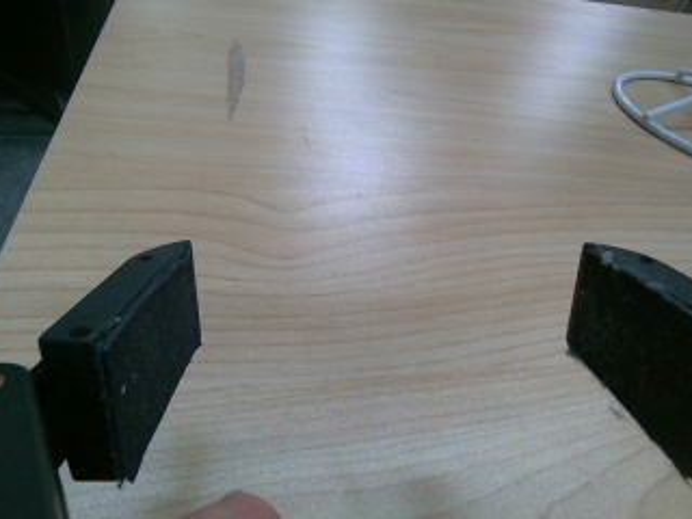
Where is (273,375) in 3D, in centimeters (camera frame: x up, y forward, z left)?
(-3.3, 13.4, 2.1)

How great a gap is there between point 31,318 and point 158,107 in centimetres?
12.3

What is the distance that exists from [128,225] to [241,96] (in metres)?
0.105

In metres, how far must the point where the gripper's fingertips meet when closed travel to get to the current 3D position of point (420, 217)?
0.087

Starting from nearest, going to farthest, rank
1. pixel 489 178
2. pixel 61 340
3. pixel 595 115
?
1. pixel 61 340
2. pixel 489 178
3. pixel 595 115

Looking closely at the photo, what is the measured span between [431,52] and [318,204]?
18.9 cm

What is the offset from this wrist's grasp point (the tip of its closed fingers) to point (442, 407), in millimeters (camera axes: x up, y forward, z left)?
(-41, 24, -20)

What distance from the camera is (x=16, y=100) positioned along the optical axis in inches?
52.11

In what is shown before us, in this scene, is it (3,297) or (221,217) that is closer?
(3,297)

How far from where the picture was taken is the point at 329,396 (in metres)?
0.132

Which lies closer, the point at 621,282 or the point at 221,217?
the point at 621,282

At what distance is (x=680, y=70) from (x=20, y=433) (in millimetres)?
489

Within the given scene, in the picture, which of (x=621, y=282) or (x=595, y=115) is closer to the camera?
(x=621, y=282)

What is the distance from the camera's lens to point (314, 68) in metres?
0.272

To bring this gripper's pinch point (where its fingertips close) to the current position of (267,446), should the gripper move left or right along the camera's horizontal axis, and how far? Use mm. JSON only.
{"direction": "left", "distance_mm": 28}

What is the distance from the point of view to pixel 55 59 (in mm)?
1203

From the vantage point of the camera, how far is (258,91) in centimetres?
24.3

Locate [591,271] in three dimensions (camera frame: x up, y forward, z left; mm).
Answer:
(-2, 95, -49)

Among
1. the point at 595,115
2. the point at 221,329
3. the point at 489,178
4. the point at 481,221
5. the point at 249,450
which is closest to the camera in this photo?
the point at 249,450

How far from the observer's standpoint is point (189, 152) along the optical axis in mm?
198

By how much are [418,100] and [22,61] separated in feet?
4.498

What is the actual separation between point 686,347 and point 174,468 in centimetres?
10.9

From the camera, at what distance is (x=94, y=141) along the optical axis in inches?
7.58

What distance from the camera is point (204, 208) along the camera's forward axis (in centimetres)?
17.6

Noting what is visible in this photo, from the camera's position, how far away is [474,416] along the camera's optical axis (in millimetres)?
135

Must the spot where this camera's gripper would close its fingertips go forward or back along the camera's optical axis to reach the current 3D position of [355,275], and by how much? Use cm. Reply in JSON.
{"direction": "forward", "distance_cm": 5.4}

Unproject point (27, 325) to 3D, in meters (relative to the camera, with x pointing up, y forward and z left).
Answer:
(-0.019, 0.131, 0.091)
